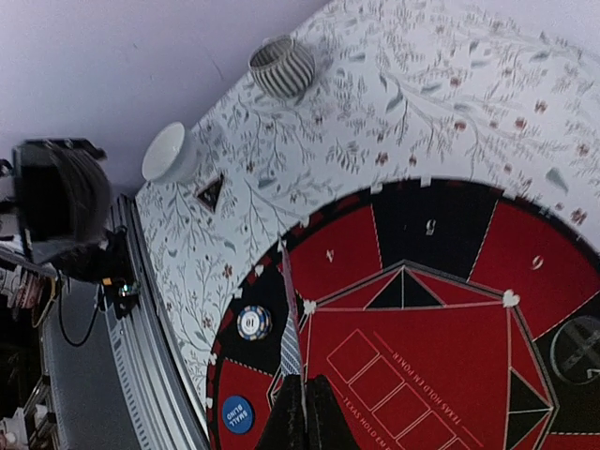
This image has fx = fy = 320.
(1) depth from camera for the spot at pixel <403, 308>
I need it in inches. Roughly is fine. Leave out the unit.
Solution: 11
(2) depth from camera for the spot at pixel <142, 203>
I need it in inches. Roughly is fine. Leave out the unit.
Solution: 24
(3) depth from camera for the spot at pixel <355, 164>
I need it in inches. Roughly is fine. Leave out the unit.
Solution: 15
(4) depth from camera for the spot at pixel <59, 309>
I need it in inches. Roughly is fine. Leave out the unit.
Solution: 27
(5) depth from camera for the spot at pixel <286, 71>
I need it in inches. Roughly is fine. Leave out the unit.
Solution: 17
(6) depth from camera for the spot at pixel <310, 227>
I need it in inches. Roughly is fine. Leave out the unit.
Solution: 15
